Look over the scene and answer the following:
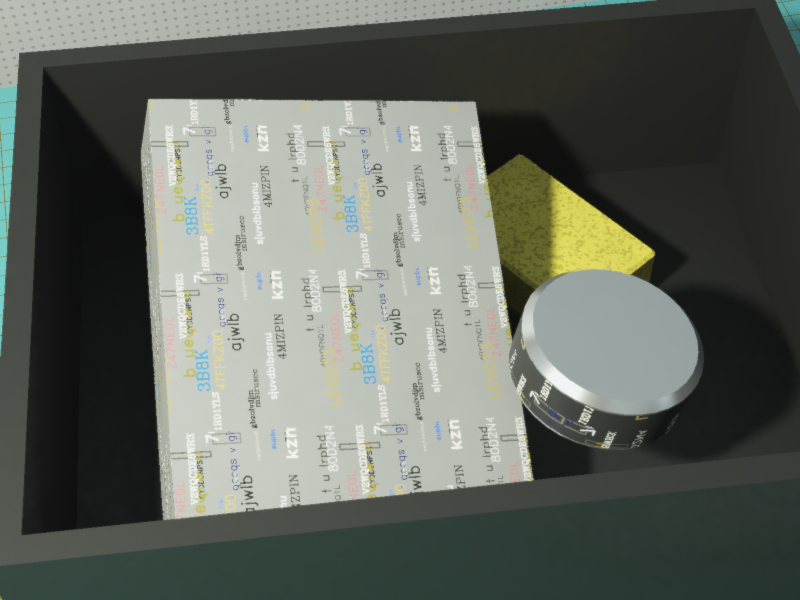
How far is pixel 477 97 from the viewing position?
79.3cm

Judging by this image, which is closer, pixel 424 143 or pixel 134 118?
pixel 424 143

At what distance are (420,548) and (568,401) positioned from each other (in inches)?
3.79

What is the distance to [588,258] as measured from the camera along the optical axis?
0.76 meters

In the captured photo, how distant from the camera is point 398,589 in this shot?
0.61m

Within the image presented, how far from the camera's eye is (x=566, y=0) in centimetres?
127.1

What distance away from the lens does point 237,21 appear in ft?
3.97

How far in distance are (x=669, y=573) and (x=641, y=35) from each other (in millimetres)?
297

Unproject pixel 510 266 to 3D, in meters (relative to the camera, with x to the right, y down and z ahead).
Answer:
(0.058, -0.018, 0.758)

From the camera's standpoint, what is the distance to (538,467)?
2.376 feet

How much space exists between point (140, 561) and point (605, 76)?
15.12 inches

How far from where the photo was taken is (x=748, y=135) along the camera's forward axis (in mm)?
798

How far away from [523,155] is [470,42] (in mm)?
95

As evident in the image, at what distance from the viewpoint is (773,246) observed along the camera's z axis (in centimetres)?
77.5

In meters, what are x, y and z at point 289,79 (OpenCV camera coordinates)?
(-0.059, -0.117, 0.766)

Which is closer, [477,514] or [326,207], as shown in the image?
[477,514]

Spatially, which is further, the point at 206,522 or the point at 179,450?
the point at 179,450

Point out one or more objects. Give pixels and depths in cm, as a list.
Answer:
- box (324,304): 66.4 cm
